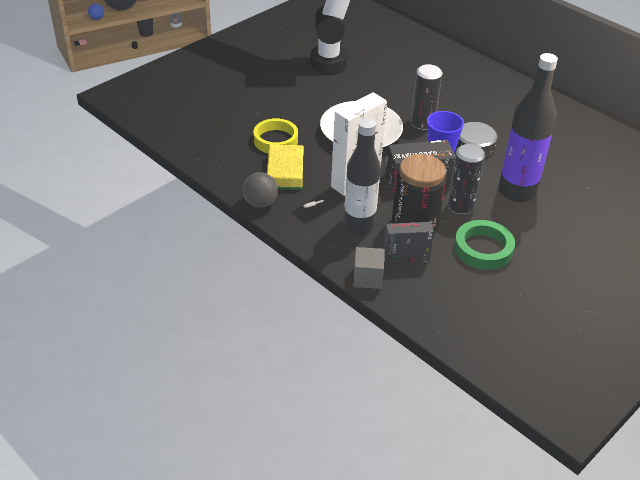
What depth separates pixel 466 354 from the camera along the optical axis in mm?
1434

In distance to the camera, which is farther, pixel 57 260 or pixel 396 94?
pixel 57 260

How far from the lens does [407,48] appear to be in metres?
2.13

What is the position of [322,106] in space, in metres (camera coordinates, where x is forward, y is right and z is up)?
(1.938, 0.006, 0.294)

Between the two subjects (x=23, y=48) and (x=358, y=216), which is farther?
(x=23, y=48)

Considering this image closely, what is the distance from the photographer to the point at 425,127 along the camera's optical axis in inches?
73.88

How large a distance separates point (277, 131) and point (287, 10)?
52.2cm

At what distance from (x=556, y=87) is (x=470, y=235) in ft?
1.89

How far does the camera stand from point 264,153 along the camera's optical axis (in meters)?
1.81

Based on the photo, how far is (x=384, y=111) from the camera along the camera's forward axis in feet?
5.44

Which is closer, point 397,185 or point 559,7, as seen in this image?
point 397,185

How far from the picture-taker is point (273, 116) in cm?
190.5

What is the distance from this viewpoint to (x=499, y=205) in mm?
1710

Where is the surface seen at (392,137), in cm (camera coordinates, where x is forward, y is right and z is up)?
(183.5, 15.1, 21.4)

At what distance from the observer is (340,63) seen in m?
2.02

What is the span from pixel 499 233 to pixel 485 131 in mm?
296

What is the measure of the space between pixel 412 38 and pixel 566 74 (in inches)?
15.48
